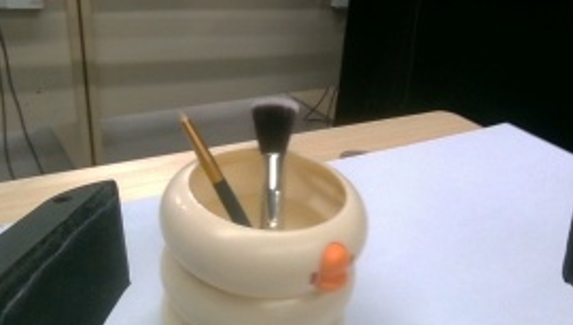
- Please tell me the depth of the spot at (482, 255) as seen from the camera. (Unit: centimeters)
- The spot at (482, 255) sits about 35.8 centimeters away.
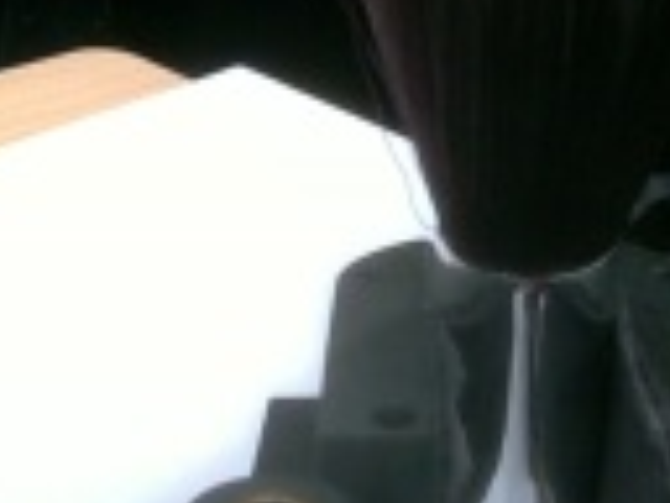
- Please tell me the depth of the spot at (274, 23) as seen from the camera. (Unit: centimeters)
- The spot at (274, 23) sits about 137.9 centimeters away.
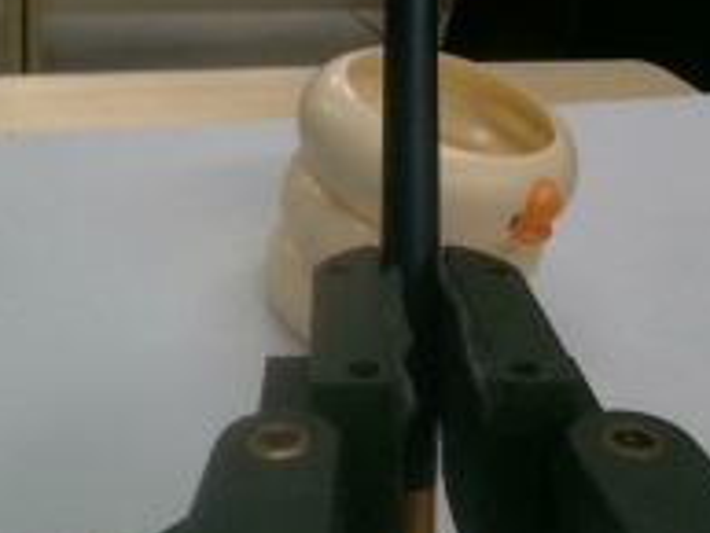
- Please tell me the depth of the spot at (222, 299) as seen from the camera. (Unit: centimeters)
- The spot at (222, 299) sits about 31.8 centimeters away.
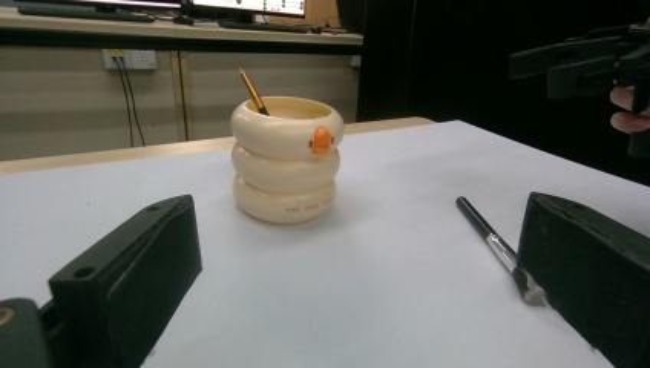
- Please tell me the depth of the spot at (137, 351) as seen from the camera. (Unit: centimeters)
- The spot at (137, 351) sits about 6.5 centimeters away.
